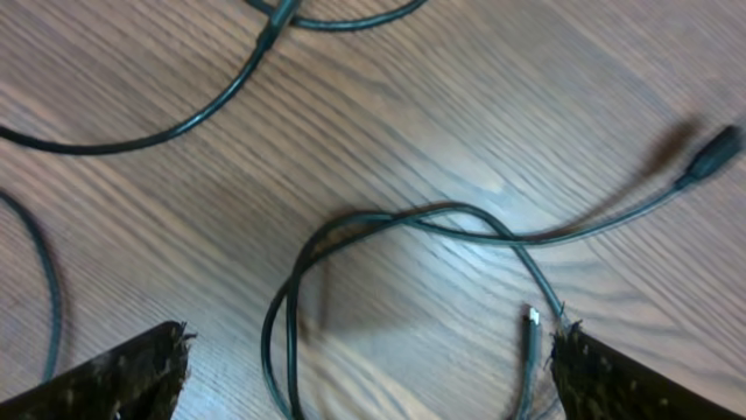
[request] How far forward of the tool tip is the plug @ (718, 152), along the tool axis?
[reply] 10.4 centimetres
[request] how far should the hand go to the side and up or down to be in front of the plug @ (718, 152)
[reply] 16.7 centimetres right; 1.8 centimetres up
